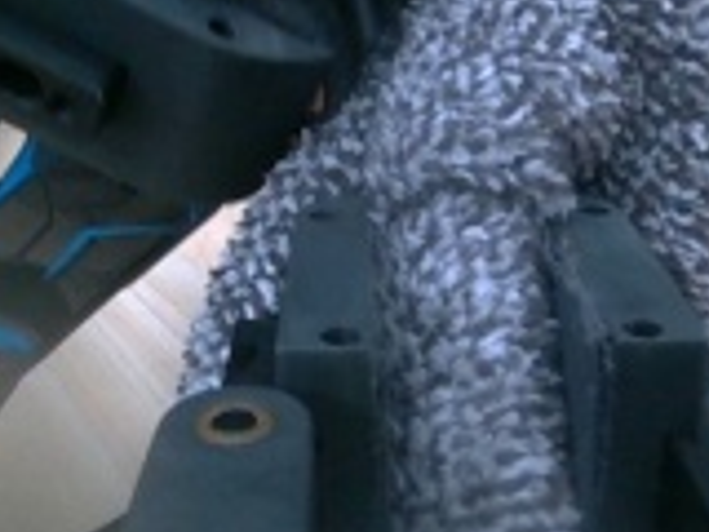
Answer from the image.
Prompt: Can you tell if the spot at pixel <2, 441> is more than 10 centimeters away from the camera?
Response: Yep.

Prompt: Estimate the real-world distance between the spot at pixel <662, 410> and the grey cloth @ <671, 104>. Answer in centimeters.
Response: Approx. 3.4 centimeters.

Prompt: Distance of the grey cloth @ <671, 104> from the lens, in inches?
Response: Approx. 3.7 inches.

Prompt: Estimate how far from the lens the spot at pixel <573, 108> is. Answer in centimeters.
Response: Approx. 9.0 centimeters.

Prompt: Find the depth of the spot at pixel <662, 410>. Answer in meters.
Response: Approx. 0.073 meters.

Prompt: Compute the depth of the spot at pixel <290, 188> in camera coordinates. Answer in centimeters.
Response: Approx. 9.8 centimeters.

